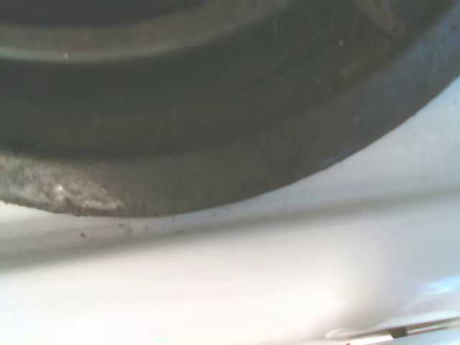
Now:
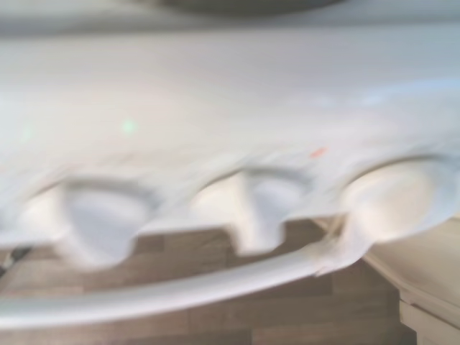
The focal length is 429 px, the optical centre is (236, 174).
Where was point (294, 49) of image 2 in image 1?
[216, 272]
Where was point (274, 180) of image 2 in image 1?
out of view
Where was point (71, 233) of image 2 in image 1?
out of view
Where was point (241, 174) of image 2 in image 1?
out of view
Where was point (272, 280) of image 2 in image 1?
out of view
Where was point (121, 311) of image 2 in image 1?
out of view
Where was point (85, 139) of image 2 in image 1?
out of view
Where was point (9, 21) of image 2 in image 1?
out of view
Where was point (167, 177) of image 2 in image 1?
out of view
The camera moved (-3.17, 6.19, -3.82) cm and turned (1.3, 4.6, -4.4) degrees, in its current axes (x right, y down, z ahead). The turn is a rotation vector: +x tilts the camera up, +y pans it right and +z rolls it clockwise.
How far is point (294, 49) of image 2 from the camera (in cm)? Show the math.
Same point in image 1: (216, 272)
Lens distortion: small
Corrected for the turn = (216, 272) rotated by (-1.3, -4.6, 4.4) degrees = (173, 280)
Shift in y = 280 - 49 = 231 px
Pixels from centre = 280 - 174 = 106 px
Depth = (focal length * move down - pixels from centre * move ahead) / shift = (429 * 6.19 - 106 * (-3.82)) / 231 = (2655.51 - (-404.92)) / 231 = 3060.43 / 231 = 13.2 cm
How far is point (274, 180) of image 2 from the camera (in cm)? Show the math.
Same point in image 1: out of view, so can't triangulate
Depth ≈ 17.3 cm
